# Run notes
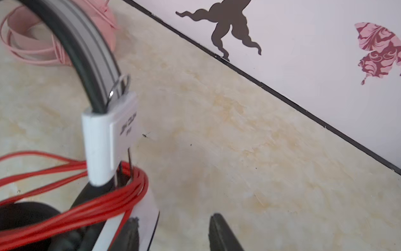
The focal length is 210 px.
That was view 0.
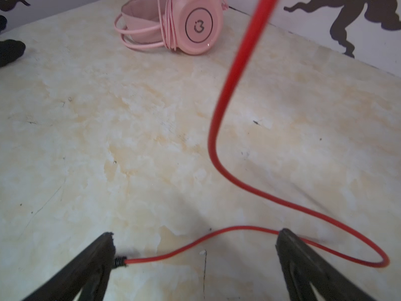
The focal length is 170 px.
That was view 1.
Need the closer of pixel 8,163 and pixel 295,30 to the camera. pixel 8,163
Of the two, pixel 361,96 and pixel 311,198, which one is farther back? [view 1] pixel 361,96
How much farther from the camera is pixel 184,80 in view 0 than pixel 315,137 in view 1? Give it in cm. 24.7 cm
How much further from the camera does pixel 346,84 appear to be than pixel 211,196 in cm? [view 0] 15.7 cm
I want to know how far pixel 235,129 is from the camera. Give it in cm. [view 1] 25.1 cm
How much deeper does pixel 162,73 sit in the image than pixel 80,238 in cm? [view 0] 37.0 cm
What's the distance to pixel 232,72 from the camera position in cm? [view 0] 57.1 cm
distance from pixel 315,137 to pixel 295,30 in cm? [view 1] 32.8 cm
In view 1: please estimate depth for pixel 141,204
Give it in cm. 19.2 cm
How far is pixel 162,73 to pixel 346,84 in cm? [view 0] 44.1 cm
